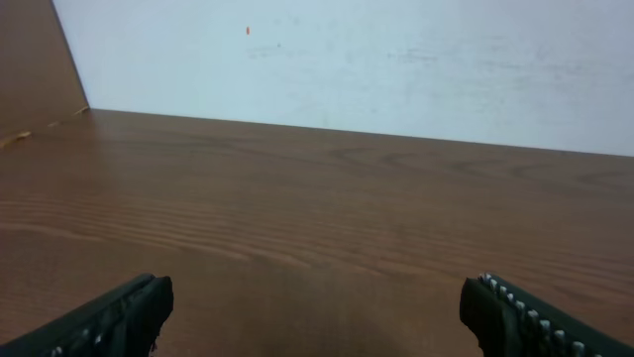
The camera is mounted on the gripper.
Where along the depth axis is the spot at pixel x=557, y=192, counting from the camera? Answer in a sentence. In camera coordinates, the spot at pixel x=557, y=192 has a depth of 18.2 in.
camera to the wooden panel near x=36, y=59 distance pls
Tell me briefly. The depth of the wooden panel near x=36, y=59 is 21.4 in.
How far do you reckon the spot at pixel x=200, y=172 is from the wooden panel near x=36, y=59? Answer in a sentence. As the crow flies, the spot at pixel x=200, y=172 to the wooden panel near x=36, y=59 is 14.7 in.
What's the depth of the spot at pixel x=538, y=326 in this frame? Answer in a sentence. The estimated depth of the spot at pixel x=538, y=326 from the camera is 2.7 in.
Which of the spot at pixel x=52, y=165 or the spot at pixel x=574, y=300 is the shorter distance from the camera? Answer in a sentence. In the comparison between the spot at pixel x=52, y=165 and the spot at pixel x=574, y=300, the closer to the camera is the spot at pixel x=574, y=300.
